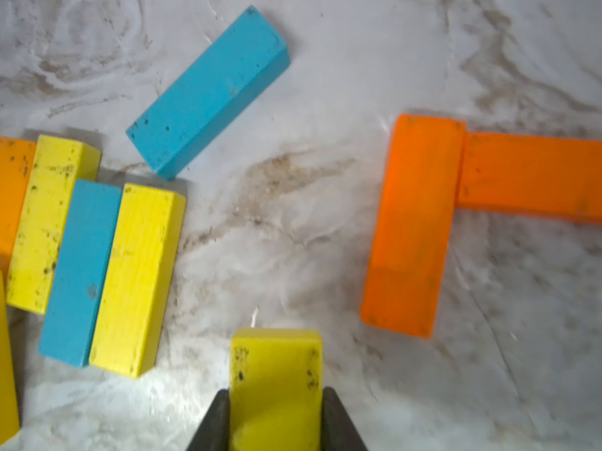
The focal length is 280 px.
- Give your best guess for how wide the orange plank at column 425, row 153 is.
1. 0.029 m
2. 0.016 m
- 1. 0.029 m
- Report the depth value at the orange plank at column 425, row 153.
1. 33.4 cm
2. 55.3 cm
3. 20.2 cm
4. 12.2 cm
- 4. 12.2 cm
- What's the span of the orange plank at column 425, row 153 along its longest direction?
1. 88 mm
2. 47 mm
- 1. 88 mm
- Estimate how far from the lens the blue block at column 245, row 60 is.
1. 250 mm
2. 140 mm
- 2. 140 mm
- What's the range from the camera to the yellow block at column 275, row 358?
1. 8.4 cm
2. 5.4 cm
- 1. 8.4 cm
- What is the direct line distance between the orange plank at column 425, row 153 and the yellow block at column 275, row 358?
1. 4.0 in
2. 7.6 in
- 1. 4.0 in
